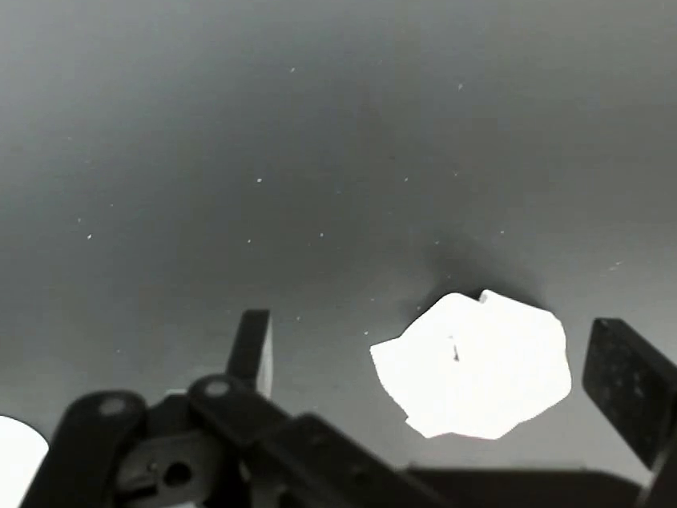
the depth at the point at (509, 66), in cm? That's 38.7 cm.
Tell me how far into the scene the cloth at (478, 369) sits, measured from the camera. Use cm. Estimated at 46.3 cm.
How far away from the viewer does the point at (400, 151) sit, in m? Looks like 0.401 m.
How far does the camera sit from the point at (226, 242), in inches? Roughly 16.1 in.
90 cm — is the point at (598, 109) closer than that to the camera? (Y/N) Y
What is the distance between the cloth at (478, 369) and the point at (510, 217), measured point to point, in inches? My estimate is 4.8 in.
